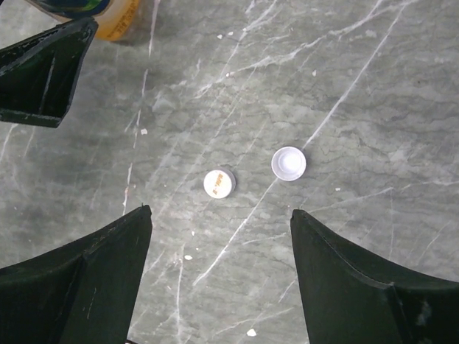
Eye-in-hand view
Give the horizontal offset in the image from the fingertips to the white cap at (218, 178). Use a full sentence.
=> Measured left/right from the fingertips, the white cap at (218, 178) sits 0.8 centimetres left.
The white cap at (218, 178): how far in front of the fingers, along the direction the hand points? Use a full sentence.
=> In the gripper's forward direction, the gap from the tips to the white cap at (218, 178) measures 11.6 centimetres.
